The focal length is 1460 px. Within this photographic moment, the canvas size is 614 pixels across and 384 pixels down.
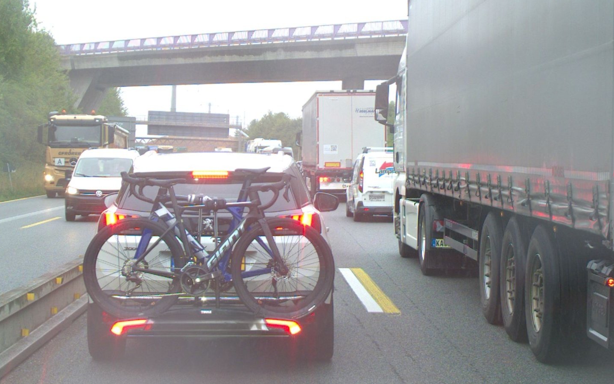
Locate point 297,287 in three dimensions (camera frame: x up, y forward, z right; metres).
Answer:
(-0.63, 9.64, -0.06)

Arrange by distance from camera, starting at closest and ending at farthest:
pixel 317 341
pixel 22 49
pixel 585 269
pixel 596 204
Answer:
1. pixel 585 269
2. pixel 596 204
3. pixel 317 341
4. pixel 22 49

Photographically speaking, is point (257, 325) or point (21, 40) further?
point (21, 40)

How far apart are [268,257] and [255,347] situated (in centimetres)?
77

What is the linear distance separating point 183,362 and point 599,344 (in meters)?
2.77

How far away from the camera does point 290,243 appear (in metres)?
10.1

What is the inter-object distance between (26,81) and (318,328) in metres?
65.5

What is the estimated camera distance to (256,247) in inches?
375

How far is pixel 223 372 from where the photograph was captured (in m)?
9.45

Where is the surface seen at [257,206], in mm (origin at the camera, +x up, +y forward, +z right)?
(-95, 9532, -325)

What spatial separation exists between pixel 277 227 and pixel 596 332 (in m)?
2.49

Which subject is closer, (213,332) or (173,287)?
(213,332)

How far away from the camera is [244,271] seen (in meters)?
9.50

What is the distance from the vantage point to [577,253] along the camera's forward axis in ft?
26.4

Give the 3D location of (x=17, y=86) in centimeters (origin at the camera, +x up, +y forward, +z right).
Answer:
(520, 7243, -1441)

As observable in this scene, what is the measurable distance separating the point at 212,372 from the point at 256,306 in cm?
51

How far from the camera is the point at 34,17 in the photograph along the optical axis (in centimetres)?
7946

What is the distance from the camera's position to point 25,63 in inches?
3131

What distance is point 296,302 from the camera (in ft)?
31.2

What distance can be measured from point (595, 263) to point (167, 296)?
316cm

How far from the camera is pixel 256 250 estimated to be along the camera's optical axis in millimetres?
9536

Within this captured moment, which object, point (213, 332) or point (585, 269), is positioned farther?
point (213, 332)

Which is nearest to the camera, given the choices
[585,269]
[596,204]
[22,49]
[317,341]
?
[585,269]
